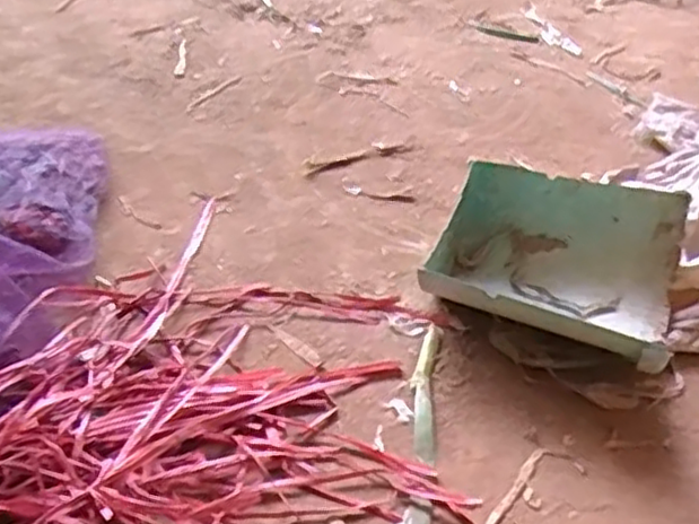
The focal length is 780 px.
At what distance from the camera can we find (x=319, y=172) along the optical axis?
1431 mm

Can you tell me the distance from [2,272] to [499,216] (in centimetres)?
77.3

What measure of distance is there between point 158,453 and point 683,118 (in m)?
1.315

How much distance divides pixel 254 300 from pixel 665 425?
1.958 feet

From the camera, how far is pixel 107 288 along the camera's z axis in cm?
111.7

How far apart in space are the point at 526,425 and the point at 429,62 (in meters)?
1.015

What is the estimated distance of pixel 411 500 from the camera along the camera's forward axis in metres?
0.945

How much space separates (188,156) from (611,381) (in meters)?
0.819

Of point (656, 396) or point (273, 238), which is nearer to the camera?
point (656, 396)

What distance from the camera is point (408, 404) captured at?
1056 mm

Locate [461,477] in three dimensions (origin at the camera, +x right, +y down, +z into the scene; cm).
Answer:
(13.9, 26.9, 98.0)

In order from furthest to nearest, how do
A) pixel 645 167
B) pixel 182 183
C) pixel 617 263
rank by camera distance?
pixel 645 167 > pixel 182 183 > pixel 617 263

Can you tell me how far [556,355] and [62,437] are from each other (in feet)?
2.242

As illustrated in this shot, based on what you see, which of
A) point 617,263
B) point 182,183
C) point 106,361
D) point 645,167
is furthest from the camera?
point 645,167

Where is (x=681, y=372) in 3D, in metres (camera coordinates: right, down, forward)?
(0.482, 0.160, 1.159)

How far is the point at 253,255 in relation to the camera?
1.229 meters

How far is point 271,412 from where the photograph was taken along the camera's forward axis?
39.64 inches

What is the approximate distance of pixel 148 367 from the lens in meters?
1.026

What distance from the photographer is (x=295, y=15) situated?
6.133 feet

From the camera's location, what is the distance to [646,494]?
99.5cm

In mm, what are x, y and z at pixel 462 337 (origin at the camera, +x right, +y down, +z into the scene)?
(166, 111, 1157)

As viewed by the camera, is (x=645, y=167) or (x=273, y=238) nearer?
(x=273, y=238)

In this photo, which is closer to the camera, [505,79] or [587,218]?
[587,218]
